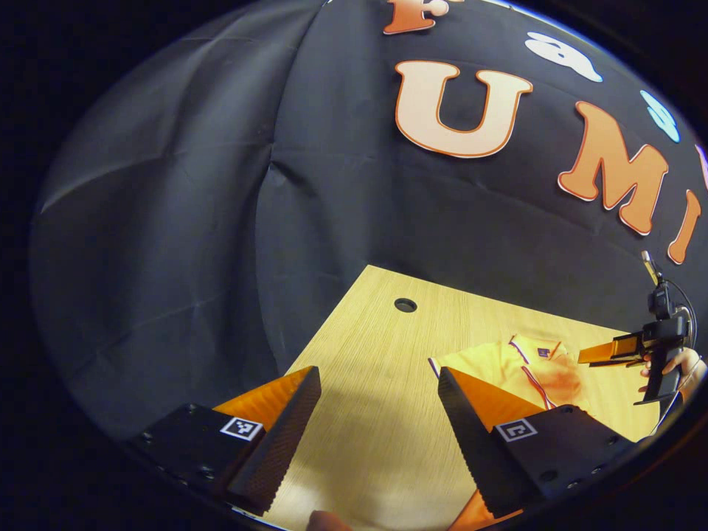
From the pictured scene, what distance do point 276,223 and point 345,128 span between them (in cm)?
33.9

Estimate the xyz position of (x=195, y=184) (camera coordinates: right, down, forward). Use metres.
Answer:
(-0.330, -0.188, 0.377)

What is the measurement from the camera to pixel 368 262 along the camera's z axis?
2.359ft

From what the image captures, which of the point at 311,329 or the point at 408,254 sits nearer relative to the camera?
the point at 408,254

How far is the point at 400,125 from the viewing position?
1.661 ft

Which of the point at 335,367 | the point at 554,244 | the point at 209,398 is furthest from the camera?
the point at 209,398

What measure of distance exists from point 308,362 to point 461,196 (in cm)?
54.3

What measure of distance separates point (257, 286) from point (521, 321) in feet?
2.560

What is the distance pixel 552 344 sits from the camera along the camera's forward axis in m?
0.423

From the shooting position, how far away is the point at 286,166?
0.545 metres

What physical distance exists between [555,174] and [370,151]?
0.481m

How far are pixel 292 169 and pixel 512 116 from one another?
56.7 centimetres

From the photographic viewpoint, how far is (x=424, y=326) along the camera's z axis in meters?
0.503

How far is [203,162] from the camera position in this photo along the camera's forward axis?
1.207 ft

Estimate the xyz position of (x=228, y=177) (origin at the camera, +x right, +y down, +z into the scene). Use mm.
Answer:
(-287, -222, 443)

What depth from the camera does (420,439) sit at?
0.241 m

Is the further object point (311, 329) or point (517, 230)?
point (311, 329)

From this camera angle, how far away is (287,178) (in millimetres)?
564

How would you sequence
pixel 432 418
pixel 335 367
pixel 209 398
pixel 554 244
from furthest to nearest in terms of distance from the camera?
1. pixel 209 398
2. pixel 554 244
3. pixel 335 367
4. pixel 432 418

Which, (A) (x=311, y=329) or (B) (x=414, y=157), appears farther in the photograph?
(A) (x=311, y=329)

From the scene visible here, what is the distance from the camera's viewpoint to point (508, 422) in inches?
2.47

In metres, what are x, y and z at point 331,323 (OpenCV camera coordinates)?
(-0.049, 0.137, 0.479)

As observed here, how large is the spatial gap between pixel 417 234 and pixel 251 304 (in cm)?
53.1
